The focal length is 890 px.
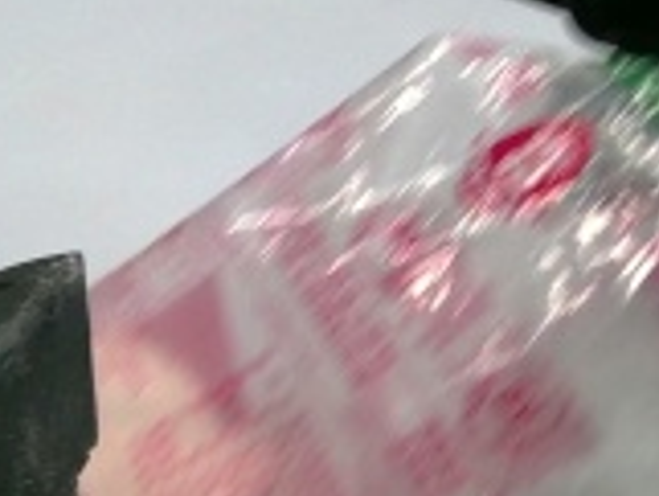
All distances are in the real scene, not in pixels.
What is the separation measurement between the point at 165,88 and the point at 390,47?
157 millimetres

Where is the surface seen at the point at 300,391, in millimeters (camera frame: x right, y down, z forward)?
(-6, 28, 176)

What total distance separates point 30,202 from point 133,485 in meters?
0.198

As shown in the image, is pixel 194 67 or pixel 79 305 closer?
pixel 79 305

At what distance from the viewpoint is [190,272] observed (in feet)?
0.622

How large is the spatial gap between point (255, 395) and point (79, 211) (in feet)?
0.631

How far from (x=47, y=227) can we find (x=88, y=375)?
0.819 ft

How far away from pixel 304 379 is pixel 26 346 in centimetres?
9.8

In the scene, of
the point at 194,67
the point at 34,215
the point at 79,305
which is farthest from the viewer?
the point at 194,67

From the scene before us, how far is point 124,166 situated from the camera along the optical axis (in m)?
0.377

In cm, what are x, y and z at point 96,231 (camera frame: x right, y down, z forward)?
(-8.8, -0.6, 33.8)

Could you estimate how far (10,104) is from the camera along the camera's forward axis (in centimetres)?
39.6

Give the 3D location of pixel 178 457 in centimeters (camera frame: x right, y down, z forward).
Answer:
(-2.9, 4.1, 17.3)

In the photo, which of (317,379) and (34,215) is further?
(34,215)

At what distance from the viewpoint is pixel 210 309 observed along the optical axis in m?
0.185

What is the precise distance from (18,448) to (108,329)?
0.354ft

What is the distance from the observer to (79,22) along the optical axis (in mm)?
473

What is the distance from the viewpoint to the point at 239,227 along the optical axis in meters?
0.192

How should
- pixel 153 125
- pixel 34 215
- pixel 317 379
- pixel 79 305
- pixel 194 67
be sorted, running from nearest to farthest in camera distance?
1. pixel 79 305
2. pixel 317 379
3. pixel 34 215
4. pixel 153 125
5. pixel 194 67

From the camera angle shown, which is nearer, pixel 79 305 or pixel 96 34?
pixel 79 305

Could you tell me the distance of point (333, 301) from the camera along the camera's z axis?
0.597 feet

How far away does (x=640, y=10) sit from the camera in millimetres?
330

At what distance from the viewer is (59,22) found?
1.533ft
